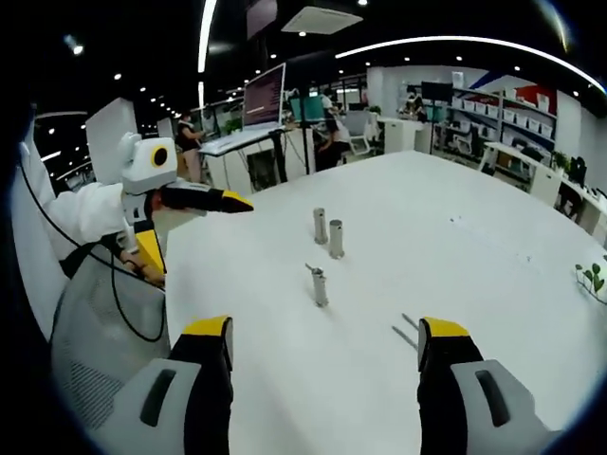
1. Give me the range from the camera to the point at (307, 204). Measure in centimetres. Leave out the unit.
51.0
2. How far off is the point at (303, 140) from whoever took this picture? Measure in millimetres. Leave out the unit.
2033
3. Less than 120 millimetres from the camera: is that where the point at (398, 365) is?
no
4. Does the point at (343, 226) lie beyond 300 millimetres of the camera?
yes
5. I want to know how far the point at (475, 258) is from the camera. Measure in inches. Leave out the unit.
11.2
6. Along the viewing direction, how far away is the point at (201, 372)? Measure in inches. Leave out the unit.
2.9
